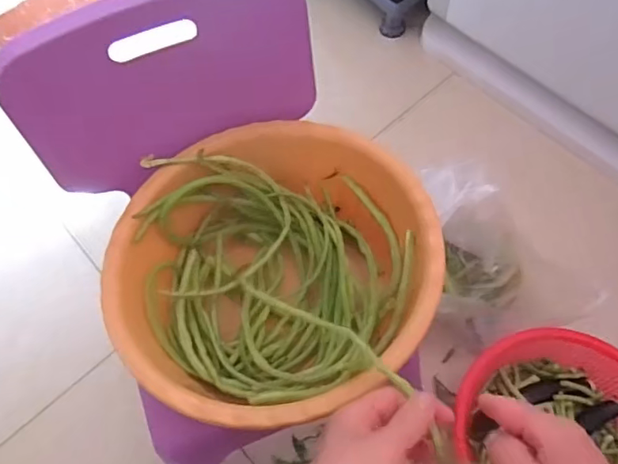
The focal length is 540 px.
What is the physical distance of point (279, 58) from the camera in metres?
0.529

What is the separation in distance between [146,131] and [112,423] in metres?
0.497

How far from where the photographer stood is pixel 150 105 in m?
0.522

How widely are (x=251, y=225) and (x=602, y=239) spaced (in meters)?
0.659

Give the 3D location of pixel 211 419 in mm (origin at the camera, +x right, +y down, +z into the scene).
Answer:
(-76, 147, 418)

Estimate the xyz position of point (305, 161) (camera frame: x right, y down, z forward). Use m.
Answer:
(-0.004, -0.076, 0.573)

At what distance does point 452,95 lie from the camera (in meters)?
1.041

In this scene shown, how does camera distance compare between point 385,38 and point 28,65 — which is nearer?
point 28,65

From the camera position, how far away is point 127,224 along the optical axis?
0.521 meters

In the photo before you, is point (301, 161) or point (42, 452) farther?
point (42, 452)

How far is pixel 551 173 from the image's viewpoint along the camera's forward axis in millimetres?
981

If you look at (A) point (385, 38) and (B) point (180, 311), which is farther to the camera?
(A) point (385, 38)

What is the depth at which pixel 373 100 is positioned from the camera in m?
1.189

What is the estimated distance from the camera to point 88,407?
0.815 metres

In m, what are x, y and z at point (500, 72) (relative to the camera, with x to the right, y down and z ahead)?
(0.350, -0.292, 0.996)

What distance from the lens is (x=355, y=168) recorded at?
1.812 ft

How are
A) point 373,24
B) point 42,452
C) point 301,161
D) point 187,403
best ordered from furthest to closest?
point 373,24 > point 42,452 > point 301,161 > point 187,403

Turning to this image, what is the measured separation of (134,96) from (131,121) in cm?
2.7

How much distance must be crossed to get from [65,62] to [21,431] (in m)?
0.612

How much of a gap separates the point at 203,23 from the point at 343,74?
77.2 centimetres

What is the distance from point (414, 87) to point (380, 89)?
0.283 ft

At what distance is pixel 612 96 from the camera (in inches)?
34.44

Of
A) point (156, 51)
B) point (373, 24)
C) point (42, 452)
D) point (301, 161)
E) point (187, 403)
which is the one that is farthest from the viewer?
point (373, 24)
